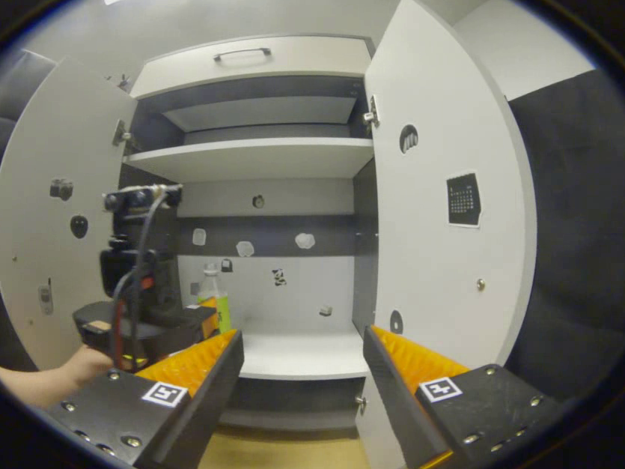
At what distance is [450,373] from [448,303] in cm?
10.6

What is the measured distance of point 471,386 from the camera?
0.059 metres

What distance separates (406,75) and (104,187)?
1.595 ft

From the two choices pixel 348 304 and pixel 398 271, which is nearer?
pixel 398 271

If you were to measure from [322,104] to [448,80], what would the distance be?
421mm

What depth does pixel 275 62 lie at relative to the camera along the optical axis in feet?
1.119

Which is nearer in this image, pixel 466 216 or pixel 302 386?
pixel 466 216

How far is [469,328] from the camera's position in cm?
13.8

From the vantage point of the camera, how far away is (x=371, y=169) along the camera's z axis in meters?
0.439

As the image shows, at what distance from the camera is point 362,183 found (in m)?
0.517

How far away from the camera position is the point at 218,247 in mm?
639

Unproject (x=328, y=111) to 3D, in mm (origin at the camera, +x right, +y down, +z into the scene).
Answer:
(45, -350, 531)

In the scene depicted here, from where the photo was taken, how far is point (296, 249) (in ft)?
2.131

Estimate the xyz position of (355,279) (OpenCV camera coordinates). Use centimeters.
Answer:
(11.5, 13.5, 61.6)

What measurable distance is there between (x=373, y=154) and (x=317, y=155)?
0.103 meters

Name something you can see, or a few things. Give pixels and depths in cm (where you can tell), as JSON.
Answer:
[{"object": "handle", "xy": [243, 53], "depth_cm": 33.6}, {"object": "floor", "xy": [284, 467]}]

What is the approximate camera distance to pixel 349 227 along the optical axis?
64.9 centimetres

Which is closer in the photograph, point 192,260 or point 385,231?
point 385,231
